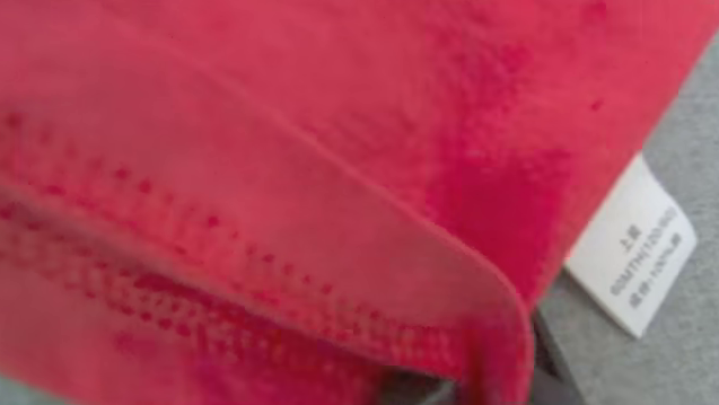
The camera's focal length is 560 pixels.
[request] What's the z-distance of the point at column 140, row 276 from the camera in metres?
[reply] The range from the camera to the point at column 140, row 276 is 0.069 m.
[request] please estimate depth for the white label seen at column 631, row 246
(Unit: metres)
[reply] The white label seen at column 631, row 246 has a depth from the camera of 0.097 m.
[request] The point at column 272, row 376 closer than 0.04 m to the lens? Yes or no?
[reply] no
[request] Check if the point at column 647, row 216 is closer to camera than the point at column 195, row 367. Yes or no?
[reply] no
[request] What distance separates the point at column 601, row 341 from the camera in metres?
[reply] The point at column 601, row 341 is at a depth of 0.094 m.
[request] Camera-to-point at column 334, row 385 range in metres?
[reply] In camera coordinates, the point at column 334, row 385 has a depth of 0.075 m.
